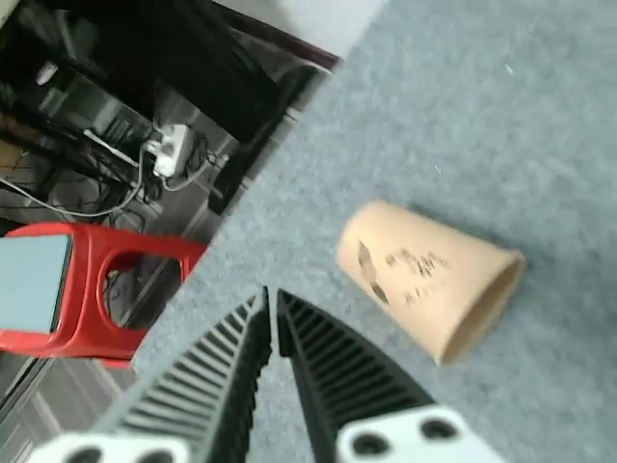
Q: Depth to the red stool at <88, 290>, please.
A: ~97.8 cm
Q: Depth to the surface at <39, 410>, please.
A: ~171.0 cm
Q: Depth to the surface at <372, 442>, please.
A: ~7.4 cm
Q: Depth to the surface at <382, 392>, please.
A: ~8.6 cm
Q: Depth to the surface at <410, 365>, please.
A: ~27.5 cm
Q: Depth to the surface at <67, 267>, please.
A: ~95.8 cm
